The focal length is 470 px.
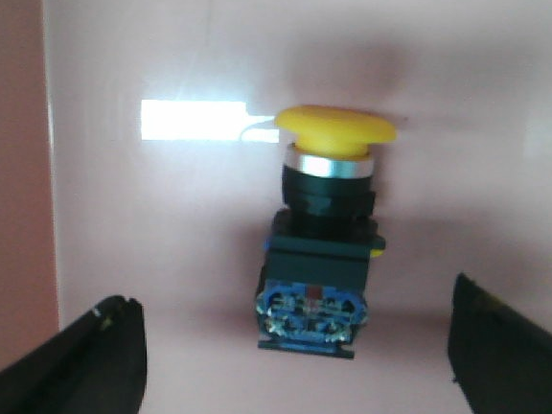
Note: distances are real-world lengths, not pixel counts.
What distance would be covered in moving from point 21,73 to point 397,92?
13.1 cm

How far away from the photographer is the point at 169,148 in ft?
0.581

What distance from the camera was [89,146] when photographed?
0.178 m

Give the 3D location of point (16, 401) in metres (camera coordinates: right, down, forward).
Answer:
(-0.039, 0.029, 0.073)

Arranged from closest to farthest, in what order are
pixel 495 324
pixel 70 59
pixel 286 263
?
1. pixel 495 324
2. pixel 286 263
3. pixel 70 59

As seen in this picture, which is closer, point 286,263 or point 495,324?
point 495,324

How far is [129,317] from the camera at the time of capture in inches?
4.29

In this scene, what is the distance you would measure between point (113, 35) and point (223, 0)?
41 mm

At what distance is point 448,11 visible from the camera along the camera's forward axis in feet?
0.538

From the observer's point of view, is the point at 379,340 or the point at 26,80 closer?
the point at 26,80

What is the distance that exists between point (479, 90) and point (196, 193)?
0.110 m

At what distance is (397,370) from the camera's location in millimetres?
191

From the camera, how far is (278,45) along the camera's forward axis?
0.168 m

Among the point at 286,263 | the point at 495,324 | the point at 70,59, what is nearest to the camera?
the point at 495,324

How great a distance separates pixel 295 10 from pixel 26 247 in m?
0.128

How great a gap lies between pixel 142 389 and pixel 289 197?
6.8 cm

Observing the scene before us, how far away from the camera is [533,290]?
0.182m

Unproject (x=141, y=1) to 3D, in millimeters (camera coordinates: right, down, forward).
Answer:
(-47, -72, 167)

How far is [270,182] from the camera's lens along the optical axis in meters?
0.178

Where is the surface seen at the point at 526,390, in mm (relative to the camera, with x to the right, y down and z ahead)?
(44, 32, 83)

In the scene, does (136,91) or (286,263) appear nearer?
(286,263)

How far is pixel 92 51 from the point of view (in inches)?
6.73

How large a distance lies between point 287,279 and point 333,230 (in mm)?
22
